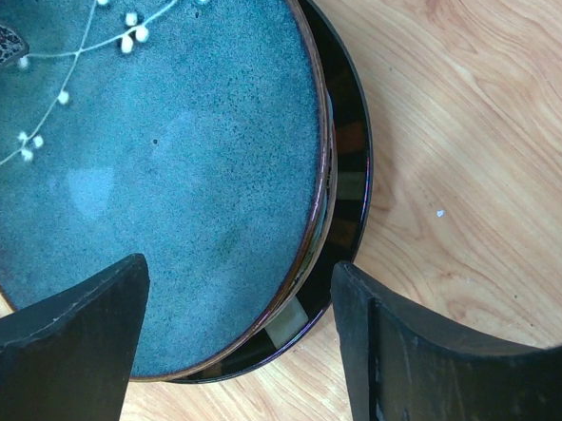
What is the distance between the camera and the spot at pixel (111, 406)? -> 11 centimetres
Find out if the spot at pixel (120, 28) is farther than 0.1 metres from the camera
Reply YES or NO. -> YES
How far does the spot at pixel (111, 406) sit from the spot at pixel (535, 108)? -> 19 centimetres
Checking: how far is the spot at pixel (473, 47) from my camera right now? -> 18 centimetres
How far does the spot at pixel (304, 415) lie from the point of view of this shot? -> 21 centimetres
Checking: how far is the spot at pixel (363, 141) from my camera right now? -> 17 centimetres
